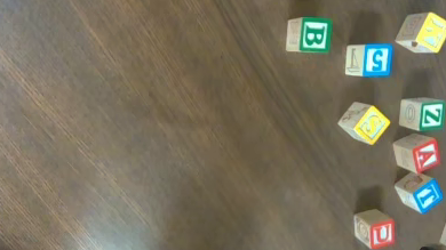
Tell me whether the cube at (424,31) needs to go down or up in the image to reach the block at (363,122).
down
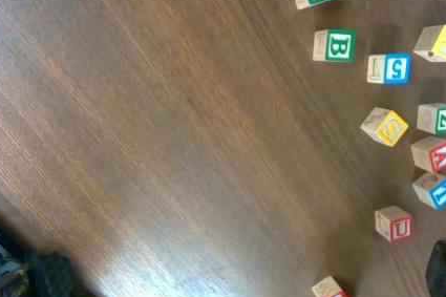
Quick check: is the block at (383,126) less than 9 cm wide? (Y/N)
Y
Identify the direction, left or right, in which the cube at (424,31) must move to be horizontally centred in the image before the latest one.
left
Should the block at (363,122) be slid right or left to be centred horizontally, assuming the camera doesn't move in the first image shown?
left
